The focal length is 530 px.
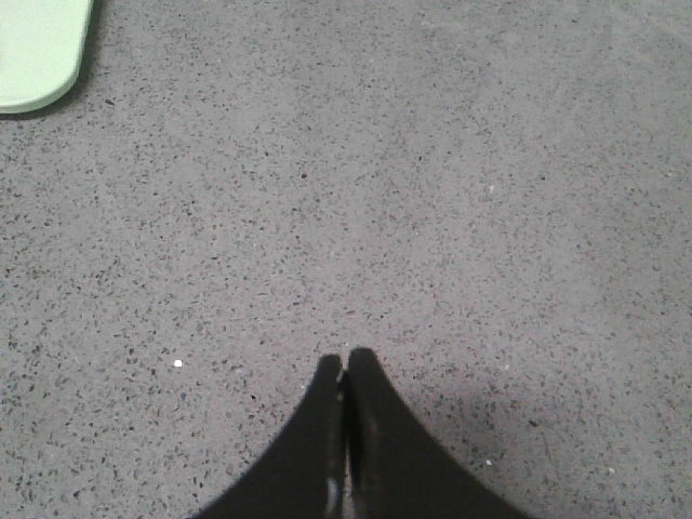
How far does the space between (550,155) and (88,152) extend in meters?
0.28

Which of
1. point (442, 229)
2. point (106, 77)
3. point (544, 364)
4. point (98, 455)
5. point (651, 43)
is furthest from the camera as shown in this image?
point (651, 43)

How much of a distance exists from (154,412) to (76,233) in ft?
0.34

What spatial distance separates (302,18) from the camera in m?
0.38

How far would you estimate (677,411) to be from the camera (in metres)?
0.26

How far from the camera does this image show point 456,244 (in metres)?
0.30

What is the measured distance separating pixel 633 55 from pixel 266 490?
435mm

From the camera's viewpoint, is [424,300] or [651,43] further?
[651,43]

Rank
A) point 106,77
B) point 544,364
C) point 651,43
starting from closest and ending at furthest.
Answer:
point 544,364 → point 106,77 → point 651,43

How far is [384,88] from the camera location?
35.2 cm

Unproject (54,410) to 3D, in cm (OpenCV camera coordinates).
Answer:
(-12.4, 7.0, 23.1)

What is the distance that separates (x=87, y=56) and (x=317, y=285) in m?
0.21

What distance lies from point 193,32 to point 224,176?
121 millimetres

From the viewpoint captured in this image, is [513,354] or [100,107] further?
[100,107]

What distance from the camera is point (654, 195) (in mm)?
332

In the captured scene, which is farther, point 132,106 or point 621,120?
point 621,120

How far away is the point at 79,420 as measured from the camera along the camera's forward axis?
0.756 feet

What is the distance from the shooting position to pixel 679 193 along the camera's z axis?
0.34 m

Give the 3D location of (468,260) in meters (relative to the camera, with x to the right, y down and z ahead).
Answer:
(0.069, 0.007, 0.293)

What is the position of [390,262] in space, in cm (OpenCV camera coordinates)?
(2.6, 0.8, 28.7)

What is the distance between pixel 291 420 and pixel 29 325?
8.37 inches

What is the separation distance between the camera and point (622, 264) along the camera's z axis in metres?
0.30

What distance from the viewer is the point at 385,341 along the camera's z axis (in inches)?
10.40
